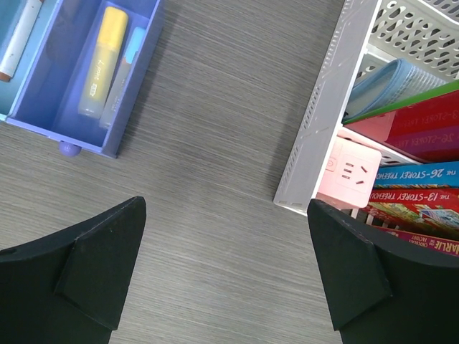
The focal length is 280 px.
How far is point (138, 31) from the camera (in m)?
0.296
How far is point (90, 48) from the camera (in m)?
0.300
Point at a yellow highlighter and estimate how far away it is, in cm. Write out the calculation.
Location: (113, 24)
Opposite edges: (92, 59), (115, 65)
Size in pixels = sqrt((115 - 92)^2 + (65 - 59)^2) = 24 px
True size ≈ 2.3 cm
Distance from the camera = focal length * true size / size in pixels = 280 * 2.3 / 24 = 26.8 cm
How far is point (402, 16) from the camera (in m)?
0.310
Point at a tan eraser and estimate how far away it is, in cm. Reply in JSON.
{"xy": [5, 78], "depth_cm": 28.1}
